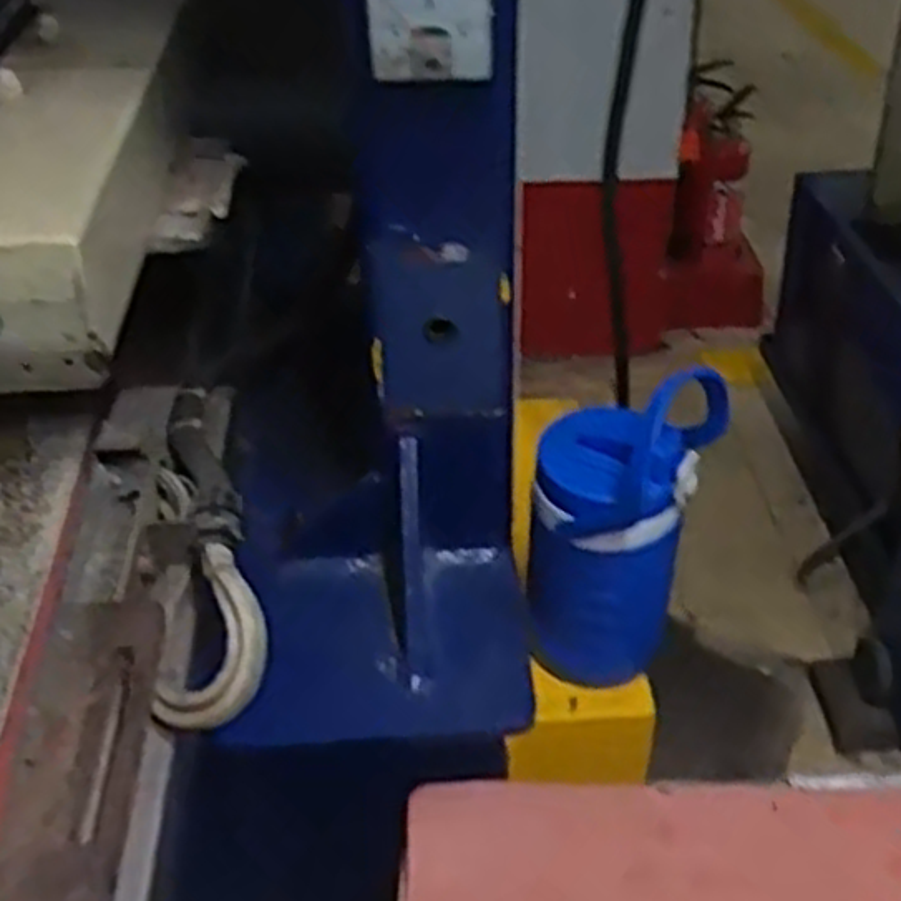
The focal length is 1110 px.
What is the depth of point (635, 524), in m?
0.75
